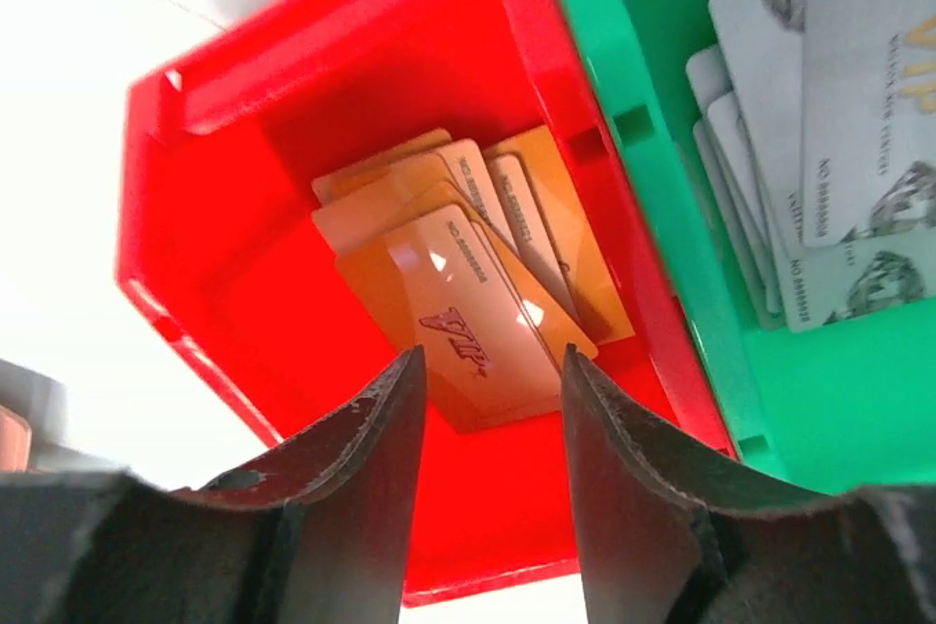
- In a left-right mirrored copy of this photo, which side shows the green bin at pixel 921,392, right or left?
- Left
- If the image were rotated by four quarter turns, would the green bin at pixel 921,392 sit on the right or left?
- Right
